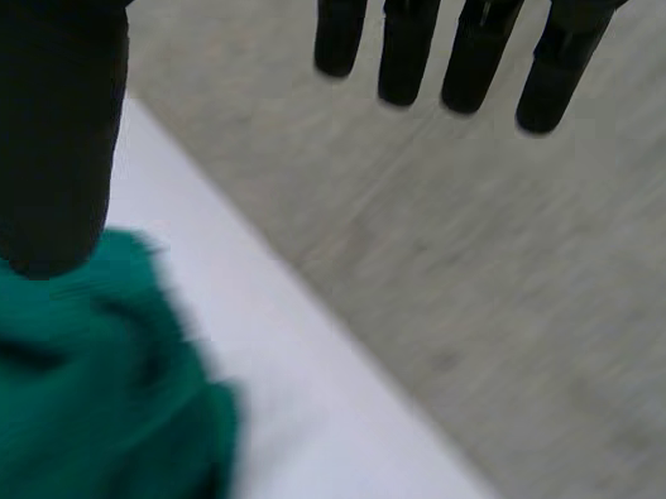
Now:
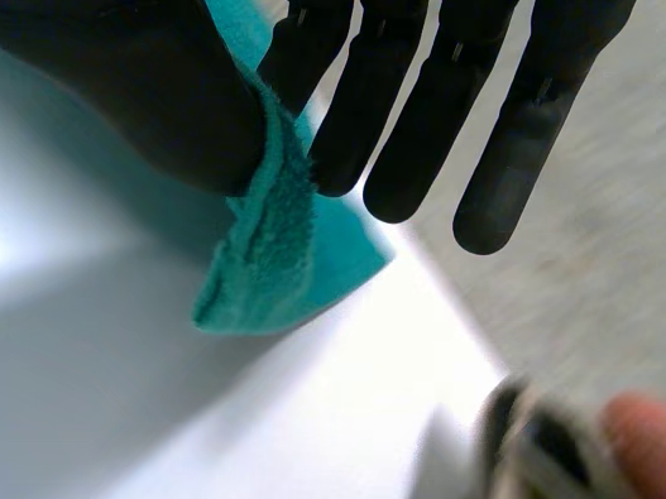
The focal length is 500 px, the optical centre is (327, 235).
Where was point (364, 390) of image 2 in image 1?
out of view
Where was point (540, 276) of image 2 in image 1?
[611, 488]
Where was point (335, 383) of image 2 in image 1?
out of view
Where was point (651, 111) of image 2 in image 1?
out of view
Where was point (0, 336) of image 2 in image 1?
out of view
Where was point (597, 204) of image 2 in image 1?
[646, 414]
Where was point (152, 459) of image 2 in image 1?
out of view
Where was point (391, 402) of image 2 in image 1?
out of view
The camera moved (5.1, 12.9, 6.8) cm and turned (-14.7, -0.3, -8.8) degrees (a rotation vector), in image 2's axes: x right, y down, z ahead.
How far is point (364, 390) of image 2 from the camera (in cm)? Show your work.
Match in image 1: out of view, so can't triangulate
Depth ≈ 30.8 cm
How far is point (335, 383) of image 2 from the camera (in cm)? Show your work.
Match in image 1: out of view, so can't triangulate
Depth ≈ 29.1 cm
